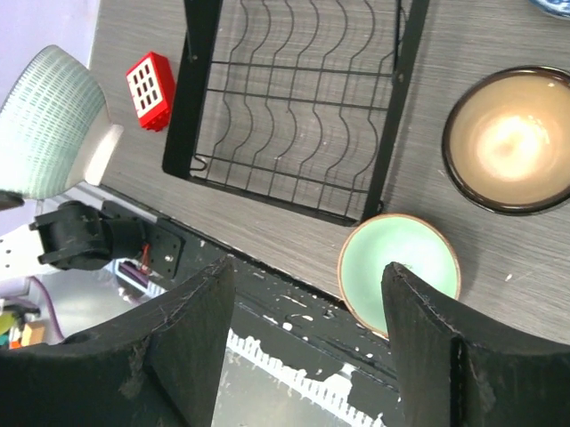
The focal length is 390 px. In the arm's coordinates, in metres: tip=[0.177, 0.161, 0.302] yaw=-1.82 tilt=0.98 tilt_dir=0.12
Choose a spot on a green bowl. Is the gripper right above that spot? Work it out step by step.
Green bowl: pixel (394, 237)
Spot straight below the gripper: (432, 239)
Gap right in the image ≈ -0.041 m
Gap up in the image ≈ 0.000 m
Image right, in the arm's axes = (cos(yaw), sin(yaw)) = (cos(-1.82), sin(-1.82)) = (-0.247, -0.969)
Image up, in the arm's axes = (-sin(yaw), cos(yaw)) = (0.969, -0.247)
Move = gap right · image right + gap up · image up = -0.041 · (-0.247, -0.969) + 0.000 · (0.969, -0.247) = (0.010, 0.040) m
Goal = tip + move = (0.177, 0.161) + (0.010, 0.040) = (0.187, 0.201) m
Distance to move = √(0.010² + 0.040²) = 0.041 m
Lined up (within 0.02 m)? 0.041 ≥ 0.02, so no
